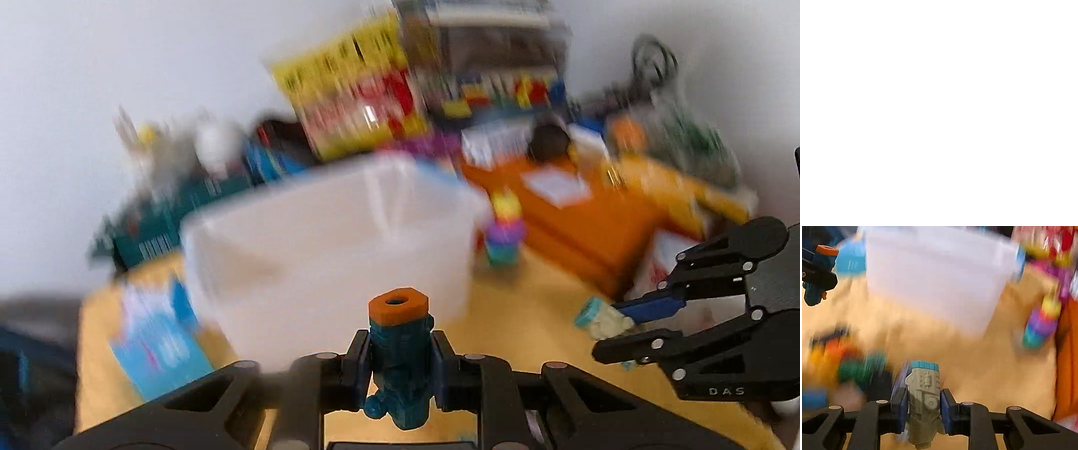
> Pixel (846, 402) is how far from the camera?
0.194 m
> Is the camera closer to pixel (983, 411) than to the yellow-covered bench at pixel (955, 351)? Return a boolean.
true
> Camera distance of pixel (900, 325)?
0.315 m
> What's the range from the camera to the grey toy at pixel (923, 397)?
0.135 m
> I want to know how far the grey toy at pixel (923, 397) is from the yellow-covered bench at pixel (955, 351).
0.180 m
